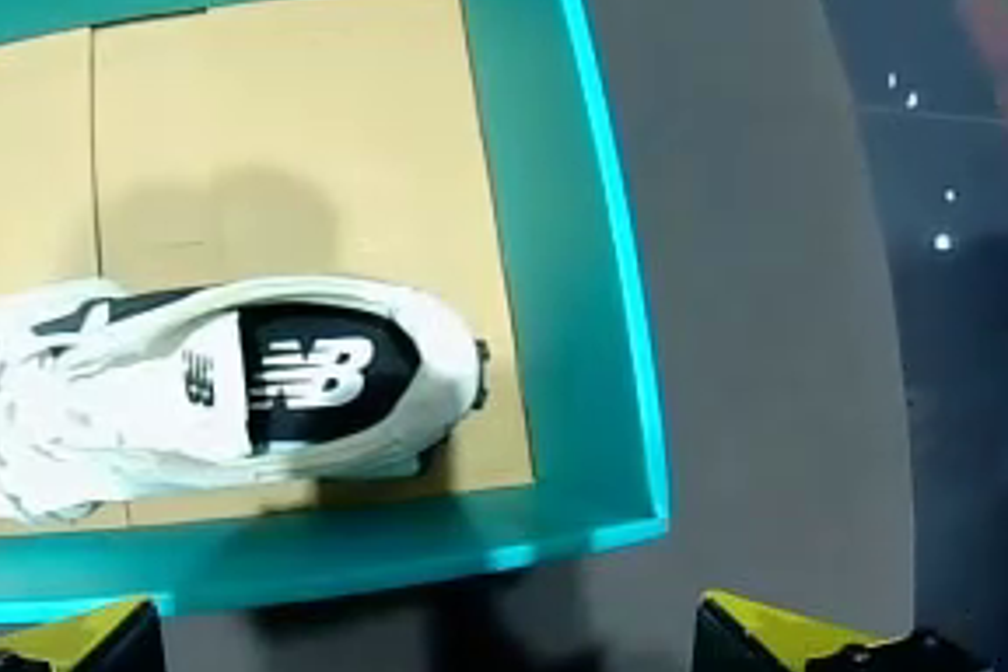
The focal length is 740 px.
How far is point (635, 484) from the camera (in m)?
0.26
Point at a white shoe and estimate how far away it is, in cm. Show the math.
Position in the image: (173, 390)
Endpoints: (157, 293), (187, 494)
Apparent span = √((187 − 157)² + (494 − 293)²) = 203 px
True span ≈ 7.8 cm
Distance = focal length × true span / apparent span = 740 × 7.8 / 203 = 28.4 cm
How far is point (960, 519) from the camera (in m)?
0.44
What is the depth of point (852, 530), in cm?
42.0
